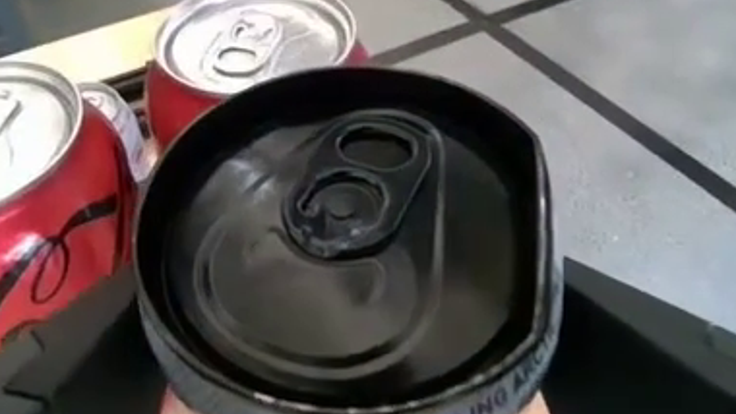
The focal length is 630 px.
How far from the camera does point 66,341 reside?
0.07 m

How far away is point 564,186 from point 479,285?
63.02 inches

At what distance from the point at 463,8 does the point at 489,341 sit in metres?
2.20

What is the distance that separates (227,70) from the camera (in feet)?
0.48

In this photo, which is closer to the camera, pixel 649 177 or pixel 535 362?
pixel 535 362

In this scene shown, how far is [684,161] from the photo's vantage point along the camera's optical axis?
170.5 centimetres

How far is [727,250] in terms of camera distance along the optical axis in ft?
4.96

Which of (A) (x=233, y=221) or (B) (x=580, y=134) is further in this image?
(B) (x=580, y=134)

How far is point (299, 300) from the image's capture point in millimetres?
83

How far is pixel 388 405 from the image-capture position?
0.08 metres

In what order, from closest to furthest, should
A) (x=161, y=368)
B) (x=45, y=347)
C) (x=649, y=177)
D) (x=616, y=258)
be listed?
(x=45, y=347) → (x=161, y=368) → (x=616, y=258) → (x=649, y=177)

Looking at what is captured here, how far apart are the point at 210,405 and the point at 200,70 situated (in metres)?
0.09

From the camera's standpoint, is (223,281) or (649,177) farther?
(649,177)

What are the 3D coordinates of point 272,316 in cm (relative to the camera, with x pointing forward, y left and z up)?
(8.2, 1.3, -1.4)

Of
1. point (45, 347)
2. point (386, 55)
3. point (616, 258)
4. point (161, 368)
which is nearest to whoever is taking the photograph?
point (45, 347)

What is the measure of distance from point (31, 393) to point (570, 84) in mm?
1972

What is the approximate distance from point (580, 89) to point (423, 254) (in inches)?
75.69

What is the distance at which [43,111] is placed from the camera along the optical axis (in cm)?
13.5

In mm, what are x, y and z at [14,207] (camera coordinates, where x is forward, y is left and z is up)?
(125, 75, 0)

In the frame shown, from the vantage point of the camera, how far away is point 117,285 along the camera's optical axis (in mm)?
86

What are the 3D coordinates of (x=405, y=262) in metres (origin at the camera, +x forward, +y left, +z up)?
(0.086, -0.005, -0.007)

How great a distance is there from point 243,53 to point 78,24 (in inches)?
86.09

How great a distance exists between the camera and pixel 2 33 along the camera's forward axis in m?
1.63
